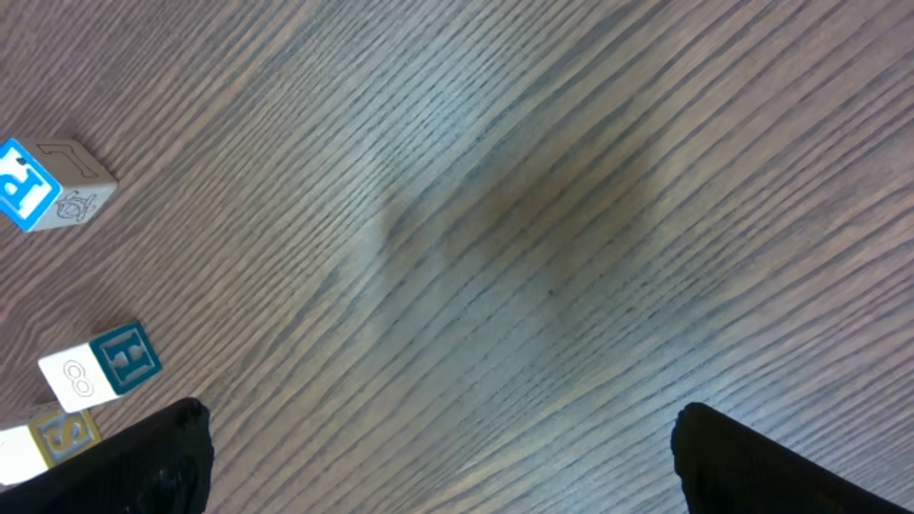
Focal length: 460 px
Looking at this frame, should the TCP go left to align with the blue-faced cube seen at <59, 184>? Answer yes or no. yes
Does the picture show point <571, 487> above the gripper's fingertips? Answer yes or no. no
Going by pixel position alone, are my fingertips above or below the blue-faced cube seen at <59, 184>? below
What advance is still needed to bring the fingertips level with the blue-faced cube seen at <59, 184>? 0.125 meters
